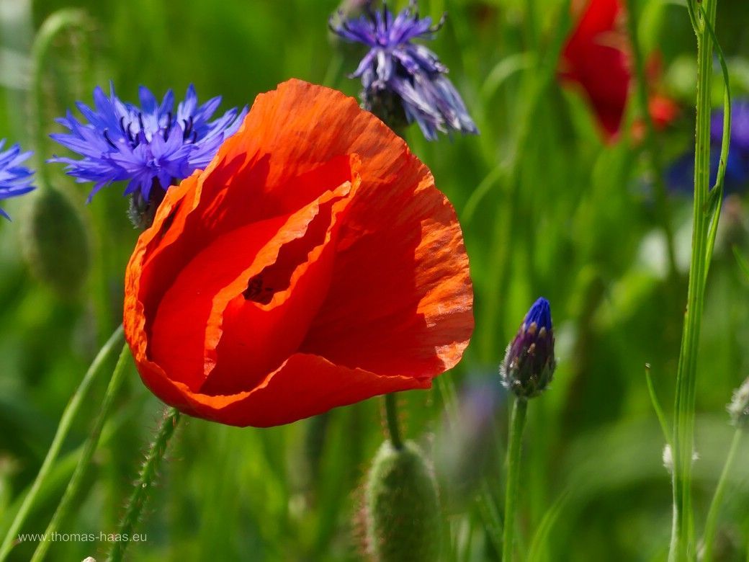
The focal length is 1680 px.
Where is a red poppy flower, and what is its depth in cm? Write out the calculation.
Location: (298, 269)
Endpoints: (142, 374), (433, 179)
Span in pixels = sqrt((433 - 142)^2 + (374 - 179)^2) = 350 px
Physical span: about 5.8 cm
Distance from the camera = focal length * physical span / span in pixels = 1680 * 5.8 / 350 = 27.8 cm
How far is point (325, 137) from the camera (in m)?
0.282
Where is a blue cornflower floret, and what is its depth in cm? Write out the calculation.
Location: (144, 141)
Endpoints: (50, 161), (238, 127)
Span in pixels = sqrt((238 - 50)^2 + (161 - 127)^2) = 191 px
Physical span: about 3.3 cm
Distance from the camera = focal length * physical span / span in pixels = 1680 * 3.3 / 191 = 29.0 cm
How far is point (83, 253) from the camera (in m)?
0.399
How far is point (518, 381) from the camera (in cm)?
28.2
